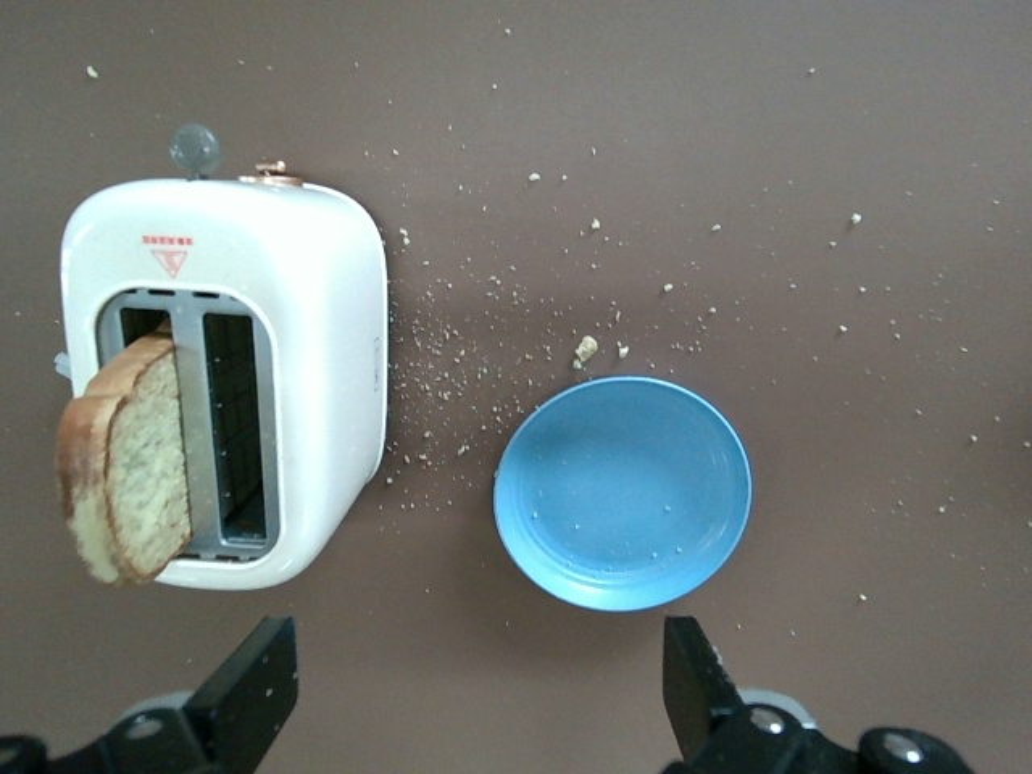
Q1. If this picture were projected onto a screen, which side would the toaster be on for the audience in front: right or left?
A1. Left

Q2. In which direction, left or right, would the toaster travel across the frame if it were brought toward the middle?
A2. Right

